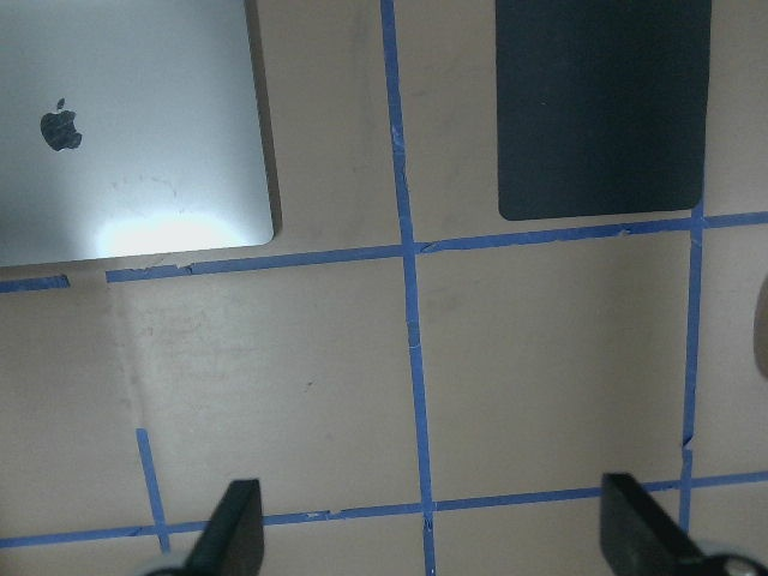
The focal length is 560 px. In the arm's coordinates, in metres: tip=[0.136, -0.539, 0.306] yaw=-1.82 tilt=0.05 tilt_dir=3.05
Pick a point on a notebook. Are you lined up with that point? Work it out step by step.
Notebook: at (119, 119)
Where the gripper would land: (398, 298)
Offset right in the image ≈ -0.211 m
Offset up in the image ≈ 0.147 m
Image right, in the arm's axes = (cos(yaw), sin(yaw)) = (cos(-1.82), sin(-1.82)) = (-0.247, -0.969)
Image up, in the arm's axes = (-sin(yaw), cos(yaw)) = (0.969, -0.247)
Move = offset right × image right + offset up × image up = -0.211 × (-0.247, -0.969) + 0.147 × (0.969, -0.247) = (0.195, 0.168) m
Target = tip + move = (0.136, -0.539) + (0.195, 0.168) = (0.331, -0.371) m
Length of the move = √(0.195² + 0.168²) = 0.257 m
Lined up (within 0.02 m)? 0.257 ≥ 0.02, so no
